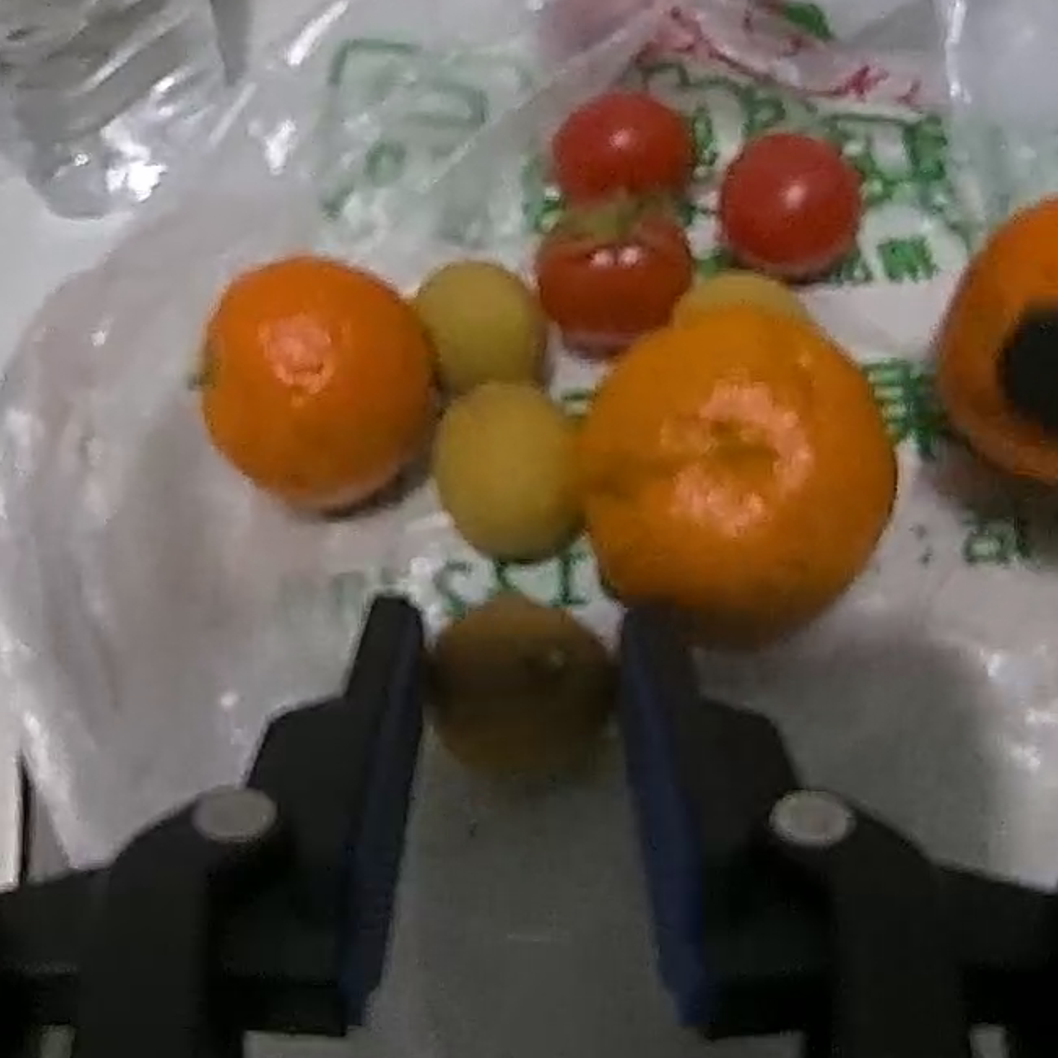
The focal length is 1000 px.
A card covers exactly one half of the image, left or right. Which half must it be if the large orange seen at (732, 452) is showing?
Answer:
left
After spinning the image a half circle, would the large orange seen at (732, 452) lie right or left of centre?
Answer:
left
